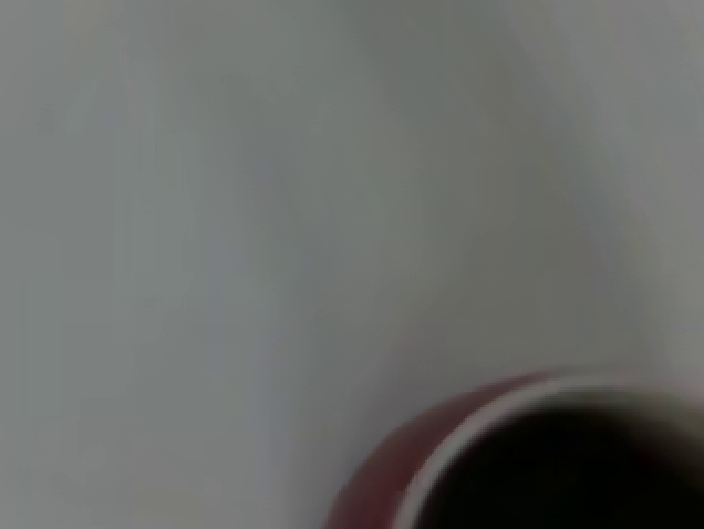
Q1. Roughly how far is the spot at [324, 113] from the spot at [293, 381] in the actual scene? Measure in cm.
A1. about 6.6 cm

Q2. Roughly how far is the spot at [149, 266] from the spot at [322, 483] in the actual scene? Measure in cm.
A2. about 6.3 cm

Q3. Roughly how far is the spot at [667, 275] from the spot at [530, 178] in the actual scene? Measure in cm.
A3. about 4.0 cm

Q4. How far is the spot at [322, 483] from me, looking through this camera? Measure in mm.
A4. about 298 mm

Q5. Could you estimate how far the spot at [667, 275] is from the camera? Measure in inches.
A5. about 12.6 in

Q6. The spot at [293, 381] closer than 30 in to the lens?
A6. yes

